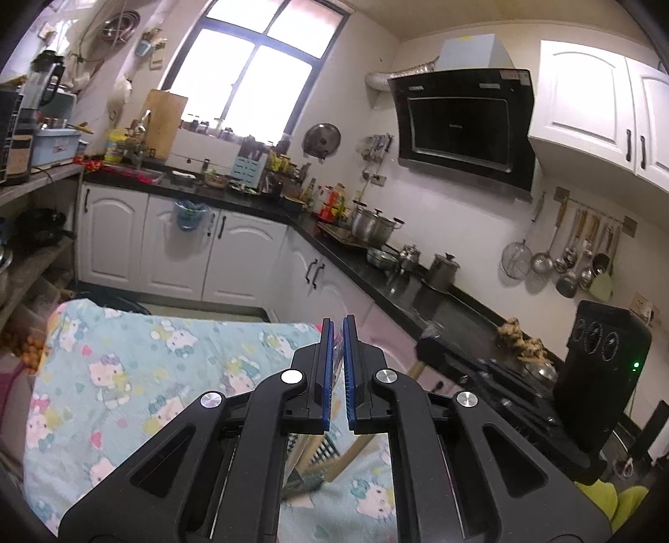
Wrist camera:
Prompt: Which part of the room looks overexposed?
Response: The window

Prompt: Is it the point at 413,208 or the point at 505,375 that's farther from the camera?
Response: It would be the point at 413,208.

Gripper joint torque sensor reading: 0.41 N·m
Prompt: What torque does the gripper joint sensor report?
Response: 0.41 N·m

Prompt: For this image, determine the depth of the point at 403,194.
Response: I'd say 60.4 inches.

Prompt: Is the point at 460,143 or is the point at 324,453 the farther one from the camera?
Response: The point at 460,143 is further away.

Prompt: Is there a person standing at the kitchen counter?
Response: No

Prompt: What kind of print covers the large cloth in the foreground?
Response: Cartoon characters

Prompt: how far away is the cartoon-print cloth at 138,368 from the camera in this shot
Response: It's about 14.2 inches away.

